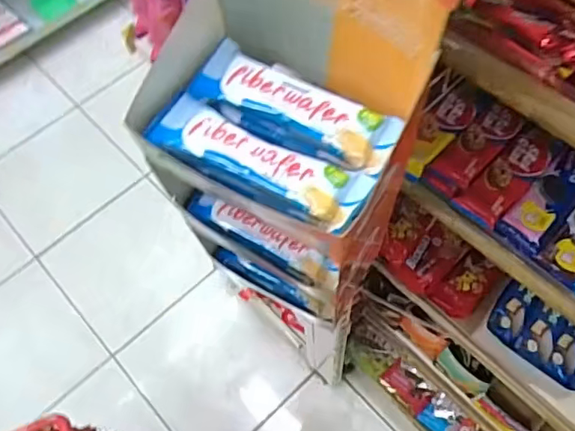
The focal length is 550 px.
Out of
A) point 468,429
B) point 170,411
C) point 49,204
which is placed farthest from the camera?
point 49,204

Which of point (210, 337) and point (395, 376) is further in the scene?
point (210, 337)

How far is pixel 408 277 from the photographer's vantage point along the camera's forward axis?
76.6cm

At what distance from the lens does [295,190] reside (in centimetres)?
32.1

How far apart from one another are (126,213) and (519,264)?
1.299m

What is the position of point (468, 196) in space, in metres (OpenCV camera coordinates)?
(0.195, -0.021, 0.596)

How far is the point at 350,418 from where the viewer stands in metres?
1.324

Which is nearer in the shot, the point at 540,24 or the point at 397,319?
the point at 540,24

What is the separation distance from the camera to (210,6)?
1.158ft

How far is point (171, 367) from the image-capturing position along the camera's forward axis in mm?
1417

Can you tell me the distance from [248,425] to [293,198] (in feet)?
3.775

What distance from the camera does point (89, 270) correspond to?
5.199 feet

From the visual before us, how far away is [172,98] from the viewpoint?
354mm

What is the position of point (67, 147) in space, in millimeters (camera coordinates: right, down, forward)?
(-734, -226, 1840)

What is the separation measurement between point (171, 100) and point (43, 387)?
1498 mm

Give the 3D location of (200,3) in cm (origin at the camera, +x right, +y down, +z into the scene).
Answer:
(-5.5, -13.3, 34.6)

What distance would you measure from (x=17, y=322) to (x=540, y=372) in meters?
1.394

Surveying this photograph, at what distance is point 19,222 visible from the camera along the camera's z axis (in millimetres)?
1674

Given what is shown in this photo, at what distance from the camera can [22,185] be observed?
1.755 m

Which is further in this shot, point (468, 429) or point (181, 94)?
point (468, 429)

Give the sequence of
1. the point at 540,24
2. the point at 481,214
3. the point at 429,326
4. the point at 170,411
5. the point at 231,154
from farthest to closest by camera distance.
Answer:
the point at 170,411, the point at 429,326, the point at 481,214, the point at 540,24, the point at 231,154

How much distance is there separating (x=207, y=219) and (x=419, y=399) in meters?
0.875

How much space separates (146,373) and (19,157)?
2.860 feet
